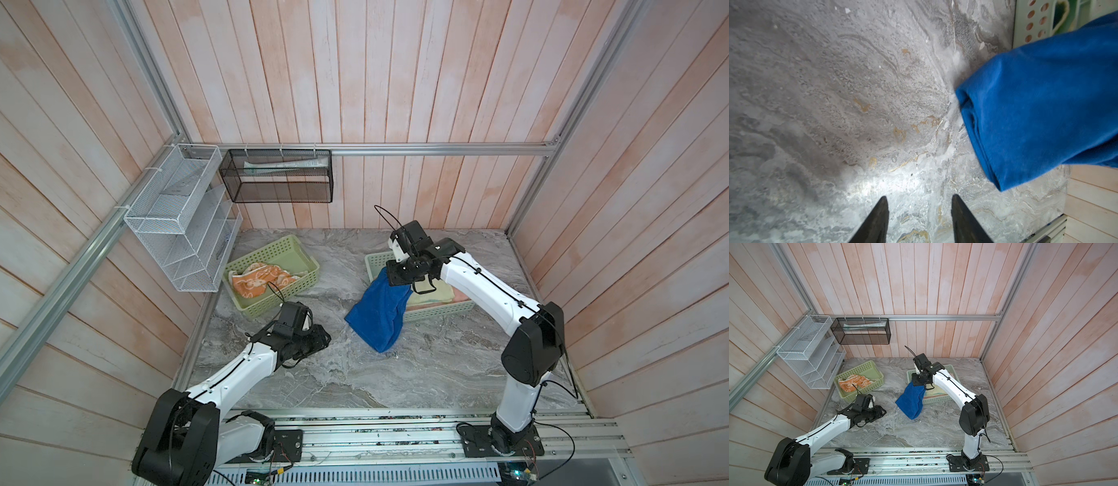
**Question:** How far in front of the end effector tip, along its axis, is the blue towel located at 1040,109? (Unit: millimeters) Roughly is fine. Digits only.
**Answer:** 90

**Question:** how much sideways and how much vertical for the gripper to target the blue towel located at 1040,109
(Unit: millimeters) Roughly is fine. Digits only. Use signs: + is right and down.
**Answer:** [147, -30]

